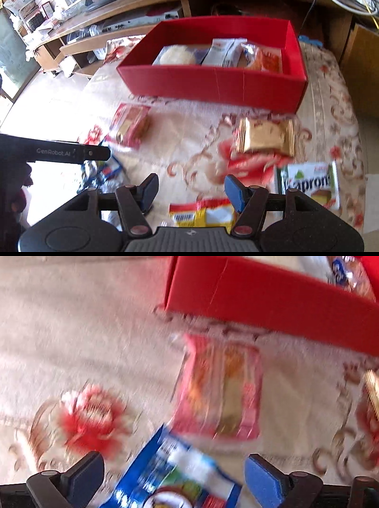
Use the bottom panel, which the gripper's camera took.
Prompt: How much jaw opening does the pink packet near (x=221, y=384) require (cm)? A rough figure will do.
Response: approx. 6cm

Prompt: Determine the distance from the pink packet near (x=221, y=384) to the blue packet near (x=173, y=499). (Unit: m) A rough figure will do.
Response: approx. 0.08m

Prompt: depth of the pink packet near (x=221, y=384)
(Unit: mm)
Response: approx. 186mm

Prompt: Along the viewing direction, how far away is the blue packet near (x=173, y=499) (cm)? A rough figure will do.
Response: approx. 16cm

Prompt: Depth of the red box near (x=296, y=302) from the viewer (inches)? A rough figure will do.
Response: approx. 8in

